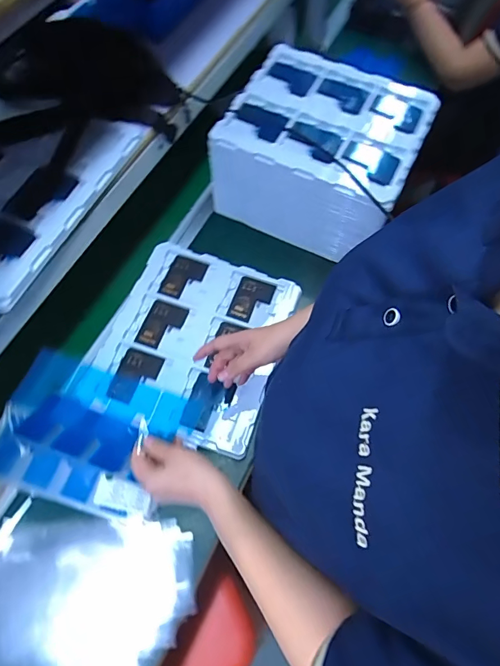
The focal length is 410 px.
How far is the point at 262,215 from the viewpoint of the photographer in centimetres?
78.2

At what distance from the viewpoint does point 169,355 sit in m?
0.682

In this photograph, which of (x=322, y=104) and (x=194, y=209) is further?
(x=194, y=209)

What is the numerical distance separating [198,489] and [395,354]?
289 mm

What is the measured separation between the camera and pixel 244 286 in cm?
73.9

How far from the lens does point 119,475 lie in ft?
1.896

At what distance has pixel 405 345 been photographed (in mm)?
244

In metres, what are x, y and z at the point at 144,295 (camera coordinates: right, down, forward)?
(-0.186, -0.066, 0.723)

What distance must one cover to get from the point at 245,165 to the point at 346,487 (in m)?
0.598

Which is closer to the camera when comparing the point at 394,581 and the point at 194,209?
the point at 394,581

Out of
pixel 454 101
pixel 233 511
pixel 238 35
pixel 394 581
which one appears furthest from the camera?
pixel 454 101

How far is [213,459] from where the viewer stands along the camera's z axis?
2.098 ft

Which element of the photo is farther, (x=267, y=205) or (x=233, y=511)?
(x=267, y=205)

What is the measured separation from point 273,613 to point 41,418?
0.444m

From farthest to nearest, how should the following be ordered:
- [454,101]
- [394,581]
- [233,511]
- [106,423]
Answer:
[454,101] → [106,423] → [233,511] → [394,581]

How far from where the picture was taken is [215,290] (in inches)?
28.85

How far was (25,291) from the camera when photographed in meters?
0.494

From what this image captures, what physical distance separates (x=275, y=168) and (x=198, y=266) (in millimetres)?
216

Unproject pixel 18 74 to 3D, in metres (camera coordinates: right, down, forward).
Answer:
(-0.339, -0.379, 0.602)

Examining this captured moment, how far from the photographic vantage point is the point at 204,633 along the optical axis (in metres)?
0.755

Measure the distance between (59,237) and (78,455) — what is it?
0.304 metres

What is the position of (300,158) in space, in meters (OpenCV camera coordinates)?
(0.082, -0.282, 0.664)

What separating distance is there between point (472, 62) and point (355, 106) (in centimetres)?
47.2
